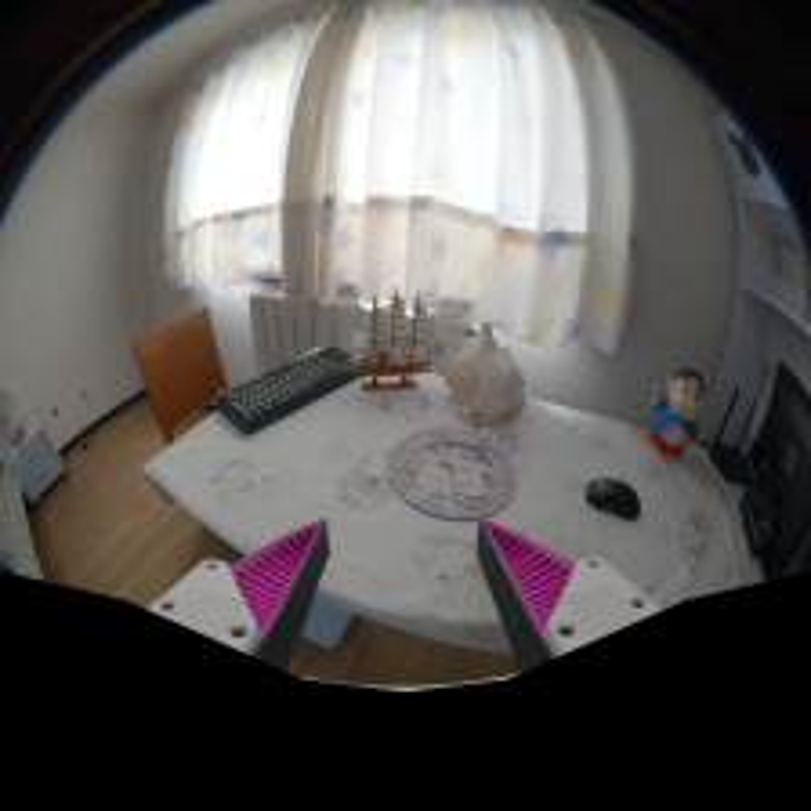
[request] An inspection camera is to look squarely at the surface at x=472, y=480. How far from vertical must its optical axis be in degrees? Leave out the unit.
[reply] 1
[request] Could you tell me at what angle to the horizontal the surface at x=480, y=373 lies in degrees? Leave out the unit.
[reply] 63
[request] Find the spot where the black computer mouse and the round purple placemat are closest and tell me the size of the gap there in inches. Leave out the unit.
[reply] 5
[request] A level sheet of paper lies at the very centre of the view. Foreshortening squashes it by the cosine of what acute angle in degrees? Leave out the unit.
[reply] 57
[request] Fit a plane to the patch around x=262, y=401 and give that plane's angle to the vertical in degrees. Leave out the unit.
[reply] 84
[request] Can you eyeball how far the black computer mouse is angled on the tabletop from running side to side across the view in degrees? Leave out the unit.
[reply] 35
